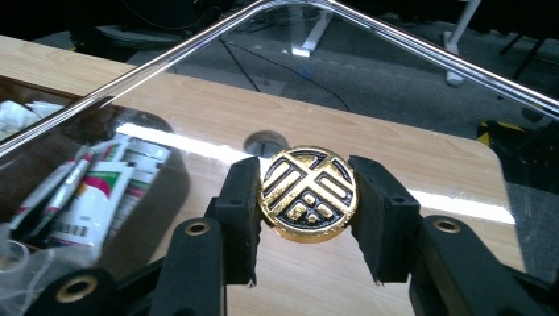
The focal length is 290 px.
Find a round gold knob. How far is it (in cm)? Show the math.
Pixel: (307, 194)
Edge pixels: (307, 146), (307, 241)
Apparent size = 241 - 146 = 95 px
Physical size ≈ 3.1 cm
Distance from the camera = focal length × physical size / apparent size = 290 × 3.1 / 95 = 9.5 cm
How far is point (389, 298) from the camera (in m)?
0.227
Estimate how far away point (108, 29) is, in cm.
147.6
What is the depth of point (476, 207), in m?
0.280
